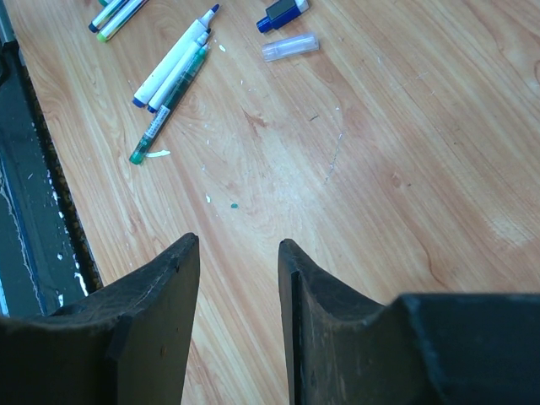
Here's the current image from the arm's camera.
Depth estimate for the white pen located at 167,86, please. approximately 31.1 cm
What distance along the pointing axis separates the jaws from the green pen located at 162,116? approximately 17.3 cm
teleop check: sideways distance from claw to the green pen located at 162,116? left by 7.2 cm
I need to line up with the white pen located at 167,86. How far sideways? left by 6.8 cm
